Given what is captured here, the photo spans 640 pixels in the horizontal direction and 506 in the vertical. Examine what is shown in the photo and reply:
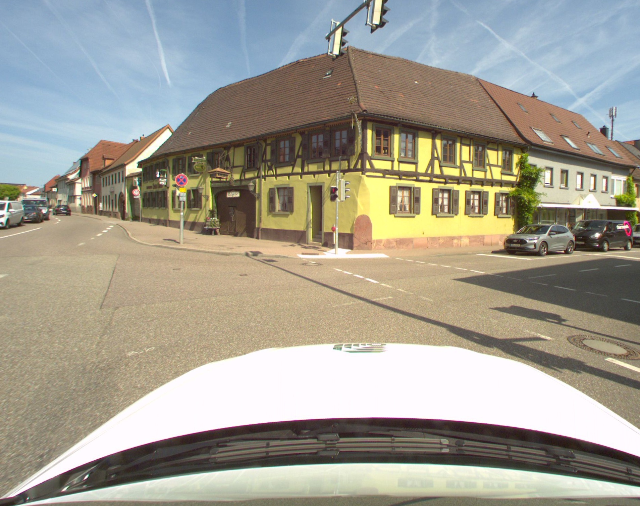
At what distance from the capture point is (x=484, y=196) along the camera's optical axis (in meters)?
18.3

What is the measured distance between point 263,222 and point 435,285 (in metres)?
16.4

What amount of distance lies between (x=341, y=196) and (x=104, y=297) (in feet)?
37.1

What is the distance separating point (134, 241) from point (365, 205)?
40.5 ft

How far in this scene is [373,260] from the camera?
12839mm

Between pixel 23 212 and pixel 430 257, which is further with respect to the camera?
pixel 23 212

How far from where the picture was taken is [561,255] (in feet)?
50.8

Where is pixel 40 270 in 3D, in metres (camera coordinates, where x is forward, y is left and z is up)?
(9.28, 7.09, -0.39)

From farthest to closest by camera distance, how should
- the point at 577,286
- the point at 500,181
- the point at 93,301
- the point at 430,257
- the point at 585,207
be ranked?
the point at 585,207 > the point at 500,181 > the point at 430,257 > the point at 577,286 > the point at 93,301

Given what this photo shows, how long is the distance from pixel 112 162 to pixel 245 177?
40.1 meters

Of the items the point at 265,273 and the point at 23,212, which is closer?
the point at 265,273

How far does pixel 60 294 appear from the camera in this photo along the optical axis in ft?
22.2

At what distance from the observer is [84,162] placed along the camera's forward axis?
60.8m

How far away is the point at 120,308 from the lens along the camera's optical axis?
582 centimetres

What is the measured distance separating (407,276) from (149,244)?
43.4 ft

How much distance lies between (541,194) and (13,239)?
29.3 metres

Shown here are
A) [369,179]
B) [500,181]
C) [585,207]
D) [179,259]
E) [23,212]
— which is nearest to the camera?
[179,259]

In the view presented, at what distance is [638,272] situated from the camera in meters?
10.1

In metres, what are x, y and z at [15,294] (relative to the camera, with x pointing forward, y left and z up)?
(6.63, 5.43, -0.69)

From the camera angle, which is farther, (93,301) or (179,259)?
(179,259)

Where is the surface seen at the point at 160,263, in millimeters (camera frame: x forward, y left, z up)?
(10813, 4893, -272)

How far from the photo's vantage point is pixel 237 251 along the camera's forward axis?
1497 cm

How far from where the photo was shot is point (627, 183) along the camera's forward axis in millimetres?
25014
